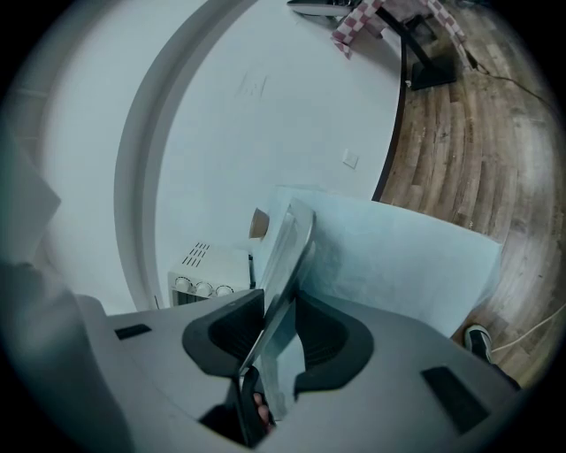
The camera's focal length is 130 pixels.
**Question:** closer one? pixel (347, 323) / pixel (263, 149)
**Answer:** Pixel (347, 323)

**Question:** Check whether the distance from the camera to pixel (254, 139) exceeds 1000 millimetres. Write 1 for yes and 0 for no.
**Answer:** 0

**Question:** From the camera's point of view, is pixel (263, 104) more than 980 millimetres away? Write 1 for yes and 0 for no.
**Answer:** 0

